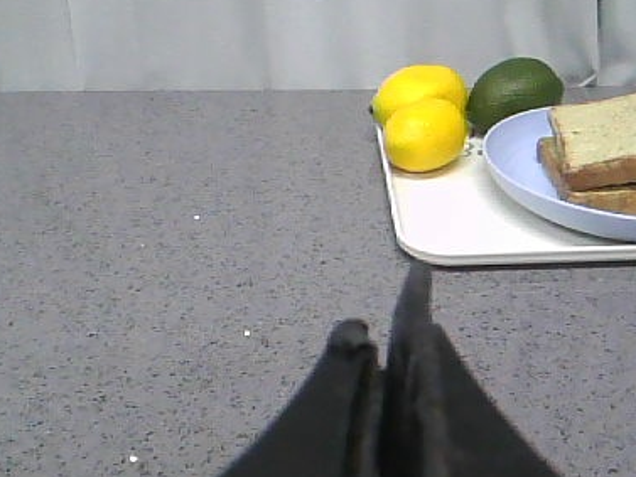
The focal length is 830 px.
**Question:** How long would a straight line from the tray at pixel (x=447, y=211) to the green fruit at pixel (x=515, y=90) be? Give it in m. Answer in JSON.
**Answer:** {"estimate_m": 0.154}

**Question:** Tell me the distance from the viewpoint to the tray at pixel (x=447, y=211). Give it in m. Answer in JSON.
**Answer:** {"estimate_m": 0.596}

**Question:** In this picture, how far from the camera is the spot at (x=510, y=425)? Give it in m. Answer in JSON.
**Answer:** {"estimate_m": 0.088}

**Question:** If I drew a straight line from the spot at (x=510, y=117) to the spot at (x=107, y=331), how long would it be? Give it in m. Answer in JSON.
**Answer:** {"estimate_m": 0.379}

